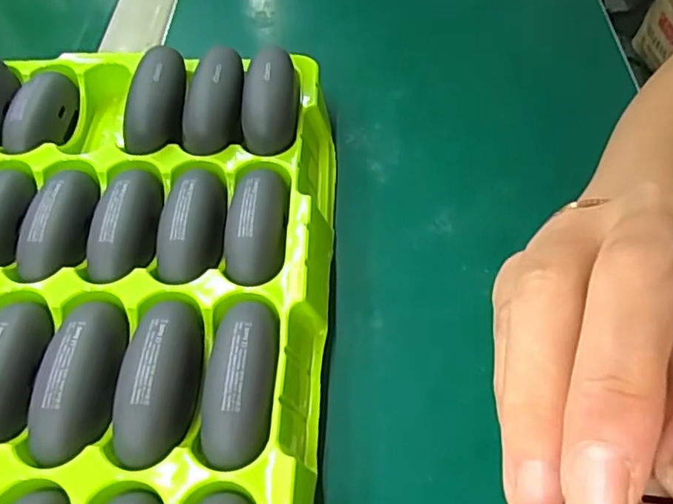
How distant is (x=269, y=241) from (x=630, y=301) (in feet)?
0.539

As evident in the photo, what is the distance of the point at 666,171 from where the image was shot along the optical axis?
0.261 metres

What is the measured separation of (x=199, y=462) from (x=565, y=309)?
0.136 metres

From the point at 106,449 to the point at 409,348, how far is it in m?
0.128

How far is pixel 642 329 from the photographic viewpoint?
0.112 m

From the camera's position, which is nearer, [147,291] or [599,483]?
[599,483]

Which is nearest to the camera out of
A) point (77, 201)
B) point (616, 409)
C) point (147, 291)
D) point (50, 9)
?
point (616, 409)

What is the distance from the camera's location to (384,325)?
0.267 m

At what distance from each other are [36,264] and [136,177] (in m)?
0.060

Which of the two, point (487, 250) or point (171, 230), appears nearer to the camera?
point (171, 230)

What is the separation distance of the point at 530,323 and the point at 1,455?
183mm

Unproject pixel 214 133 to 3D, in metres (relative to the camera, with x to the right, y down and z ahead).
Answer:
(-0.060, -0.058, 0.290)

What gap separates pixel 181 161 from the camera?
0.288 metres

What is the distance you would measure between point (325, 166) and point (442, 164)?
0.067 m

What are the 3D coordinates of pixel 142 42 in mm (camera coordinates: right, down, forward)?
(-127, -137, 387)

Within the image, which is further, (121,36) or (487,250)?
(121,36)

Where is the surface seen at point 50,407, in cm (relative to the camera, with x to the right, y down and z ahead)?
(-10.1, 5.5, 20.9)

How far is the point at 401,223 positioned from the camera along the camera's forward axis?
30.2cm

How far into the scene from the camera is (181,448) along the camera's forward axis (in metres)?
0.205

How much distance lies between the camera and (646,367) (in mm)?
109

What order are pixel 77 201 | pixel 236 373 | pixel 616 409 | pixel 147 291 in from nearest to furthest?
pixel 616 409
pixel 236 373
pixel 147 291
pixel 77 201

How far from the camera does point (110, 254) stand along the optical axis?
25.4cm

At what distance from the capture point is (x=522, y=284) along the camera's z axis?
0.450 feet
